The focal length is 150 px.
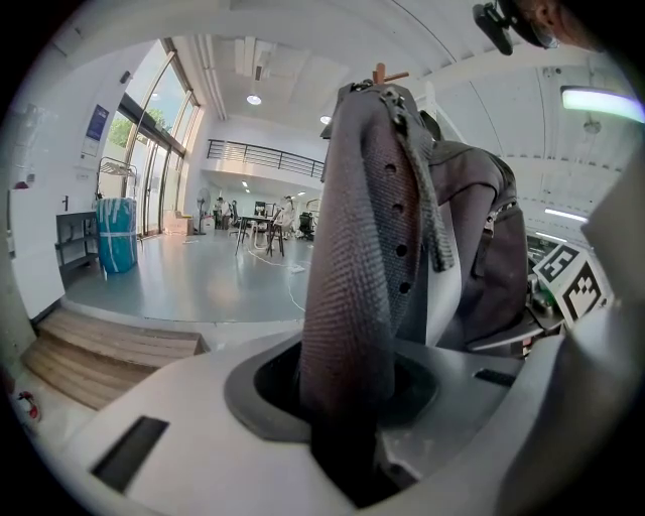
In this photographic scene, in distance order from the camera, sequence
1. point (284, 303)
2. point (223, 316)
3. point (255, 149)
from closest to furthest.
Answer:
point (223, 316) < point (284, 303) < point (255, 149)

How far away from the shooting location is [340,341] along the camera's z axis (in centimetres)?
6.0

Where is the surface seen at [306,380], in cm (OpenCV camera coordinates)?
(-1.0, 6.5, 6.7)

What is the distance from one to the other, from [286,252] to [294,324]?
7.716ft

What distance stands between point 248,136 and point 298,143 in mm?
2005

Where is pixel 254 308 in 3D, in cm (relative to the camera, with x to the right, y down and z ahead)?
(-64.4, 48.3, 127.8)

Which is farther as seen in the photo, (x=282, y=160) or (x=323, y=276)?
(x=282, y=160)

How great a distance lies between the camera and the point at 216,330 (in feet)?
3.136

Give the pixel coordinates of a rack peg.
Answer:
(380, 73)

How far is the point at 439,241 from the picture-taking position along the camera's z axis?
85 mm

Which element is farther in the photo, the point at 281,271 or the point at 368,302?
the point at 281,271

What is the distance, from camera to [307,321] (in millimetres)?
69

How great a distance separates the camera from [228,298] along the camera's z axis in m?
1.326

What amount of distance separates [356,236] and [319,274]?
0.023 meters

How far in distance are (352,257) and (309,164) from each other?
674.1 cm

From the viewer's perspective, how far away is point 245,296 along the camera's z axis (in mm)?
1430

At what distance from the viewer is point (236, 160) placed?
15.491 feet

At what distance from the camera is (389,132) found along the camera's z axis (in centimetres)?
8.4
